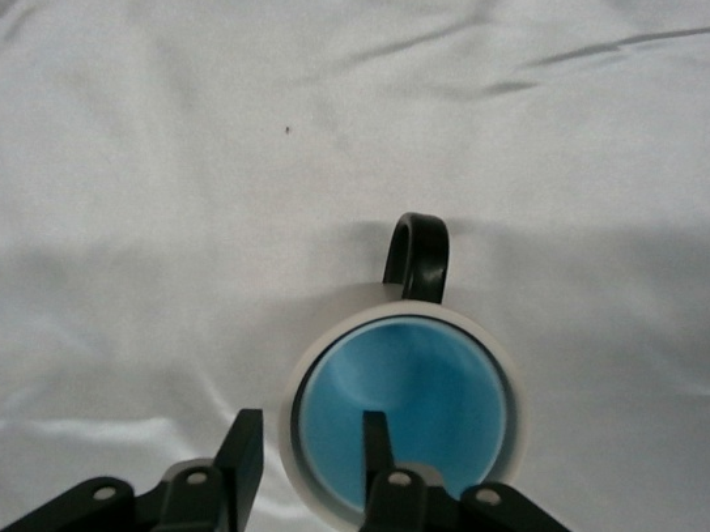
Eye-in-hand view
> Depth estimate for the point at (x=58, y=336), please. In mm, please. Answer in a sentence.
The point at (x=58, y=336) has a depth from the camera of 261mm.
> From where this photo was taken, how far away is the point at (x=59, y=211) in mm? Answer in a sentence.
By my estimate, the point at (x=59, y=211) is 253mm from the camera.
> Where in the image can you see a white mug?
(x=313, y=467)
> In this picture, how far from the camera is the blue cup seen at (x=407, y=404) in mm? Tell me briefly.
The blue cup seen at (x=407, y=404) sits 252mm from the camera.
